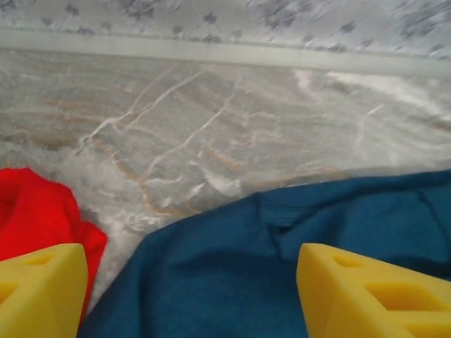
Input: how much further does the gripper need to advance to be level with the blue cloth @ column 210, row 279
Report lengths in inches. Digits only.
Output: 3.5
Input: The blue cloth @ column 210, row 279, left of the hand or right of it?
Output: right
